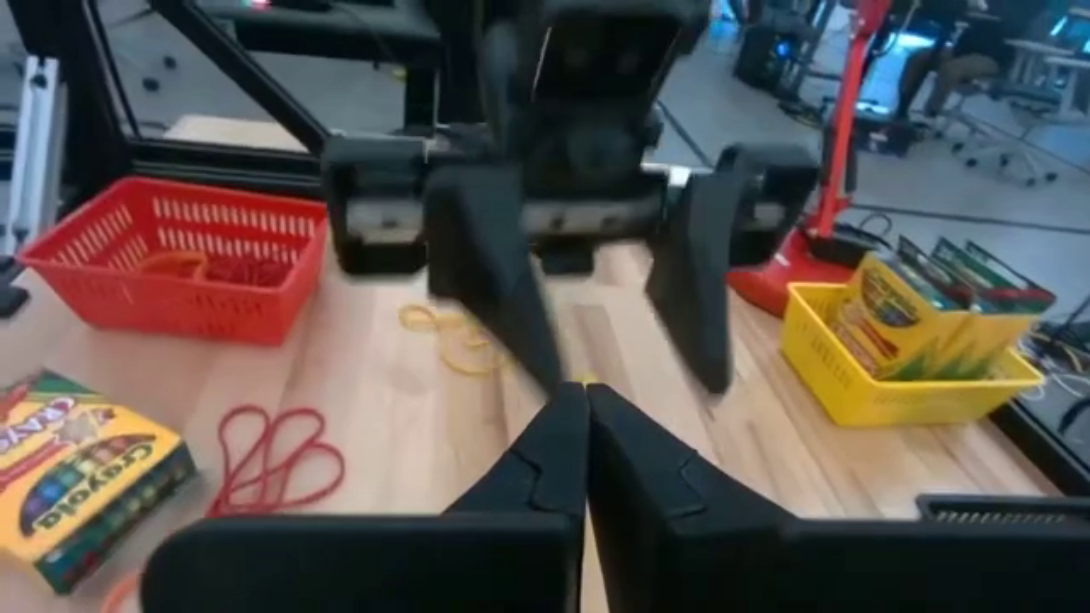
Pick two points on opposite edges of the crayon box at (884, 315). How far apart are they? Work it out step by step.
Actual size ≈ 7.6 cm
Edges: (845, 290), (939, 351)
Size in the image = √((939 - 845)² + (351 - 290)²) = 112 px
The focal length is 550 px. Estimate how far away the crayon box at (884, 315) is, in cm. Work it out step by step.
Depth = focal length × actual size / size in the image = 550 × 7.6 / 112 = 37.3 cm
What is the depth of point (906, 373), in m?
0.384
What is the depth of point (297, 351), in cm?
36.9
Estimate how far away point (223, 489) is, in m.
0.283
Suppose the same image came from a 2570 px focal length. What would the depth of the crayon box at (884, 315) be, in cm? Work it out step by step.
Depth = focal length × actual size / size in the image = 2570 × 7.6 / 112 = 174.4 cm
